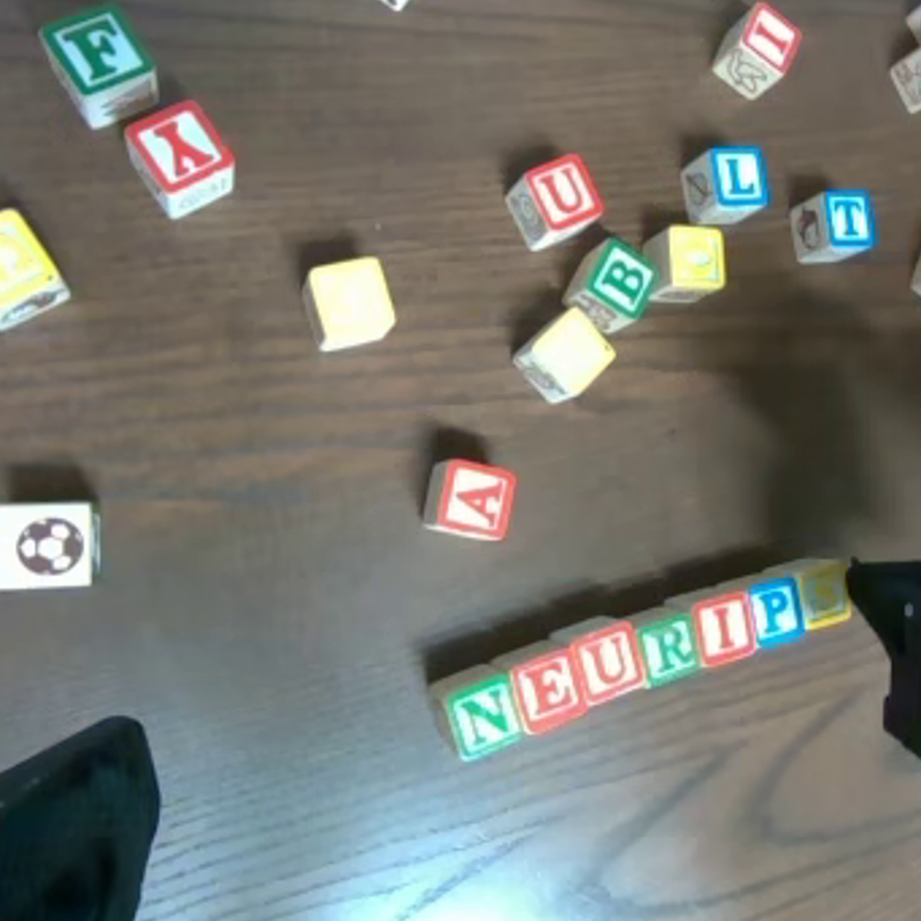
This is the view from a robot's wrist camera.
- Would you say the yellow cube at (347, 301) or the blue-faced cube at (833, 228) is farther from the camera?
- The blue-faced cube
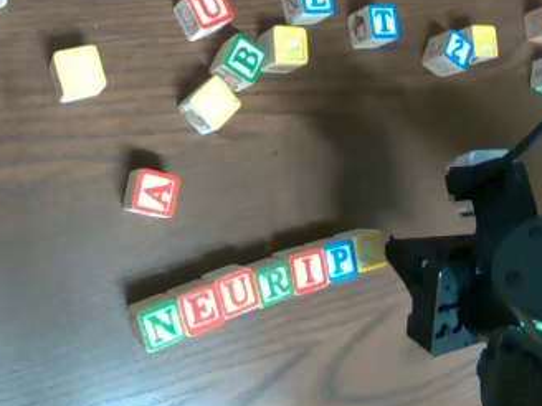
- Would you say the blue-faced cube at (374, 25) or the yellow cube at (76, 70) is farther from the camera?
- The blue-faced cube
